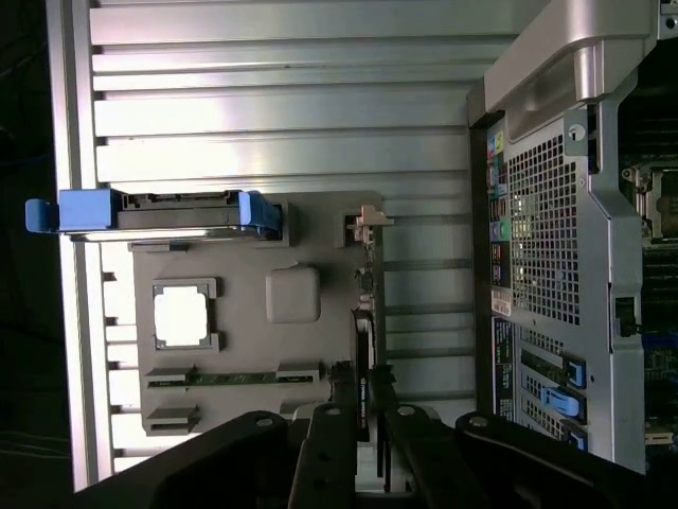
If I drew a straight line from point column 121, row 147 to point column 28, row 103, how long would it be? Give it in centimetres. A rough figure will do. My estimate is 112 cm.
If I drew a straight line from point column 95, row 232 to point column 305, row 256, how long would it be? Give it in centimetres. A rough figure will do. My estimate is 18 cm.
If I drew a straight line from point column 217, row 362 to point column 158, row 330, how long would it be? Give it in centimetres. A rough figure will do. My estimate is 6 cm.
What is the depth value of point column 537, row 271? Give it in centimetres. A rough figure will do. 28 cm or so.
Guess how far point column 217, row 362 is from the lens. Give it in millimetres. That's 367 mm.
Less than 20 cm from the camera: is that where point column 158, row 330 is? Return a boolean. false
